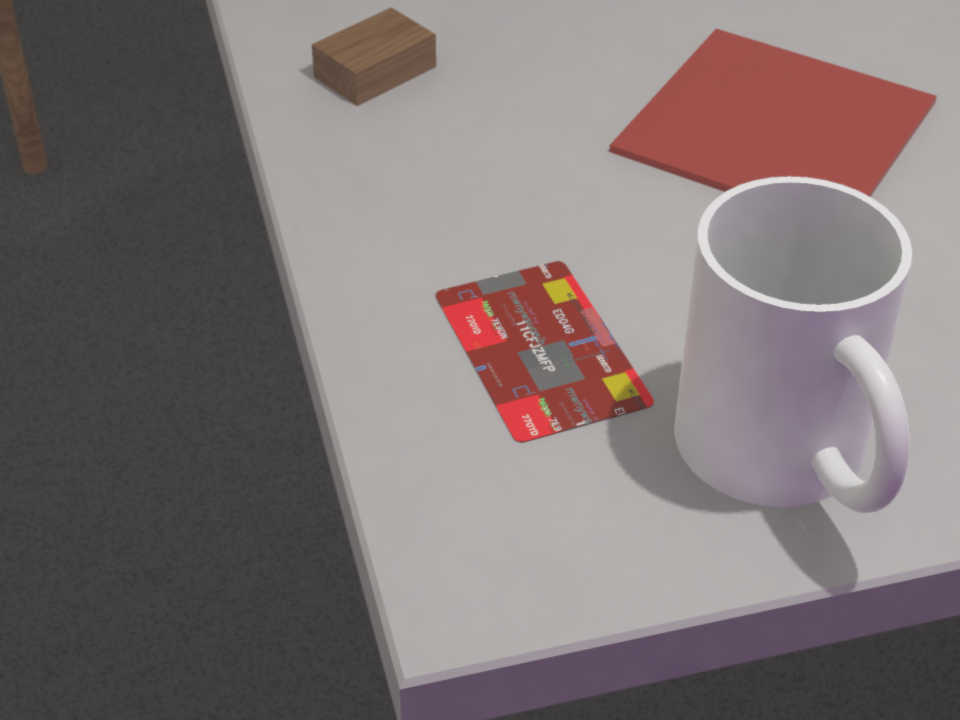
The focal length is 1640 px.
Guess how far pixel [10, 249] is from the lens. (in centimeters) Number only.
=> 181.5
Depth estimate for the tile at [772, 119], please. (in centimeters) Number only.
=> 70.7
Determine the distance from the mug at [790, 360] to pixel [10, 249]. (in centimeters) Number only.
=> 145.3
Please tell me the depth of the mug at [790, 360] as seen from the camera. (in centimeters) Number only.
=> 50.5
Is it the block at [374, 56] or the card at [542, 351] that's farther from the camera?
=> block
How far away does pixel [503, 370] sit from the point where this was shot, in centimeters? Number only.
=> 59.7
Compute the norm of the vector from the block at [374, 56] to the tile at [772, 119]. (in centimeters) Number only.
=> 17.5
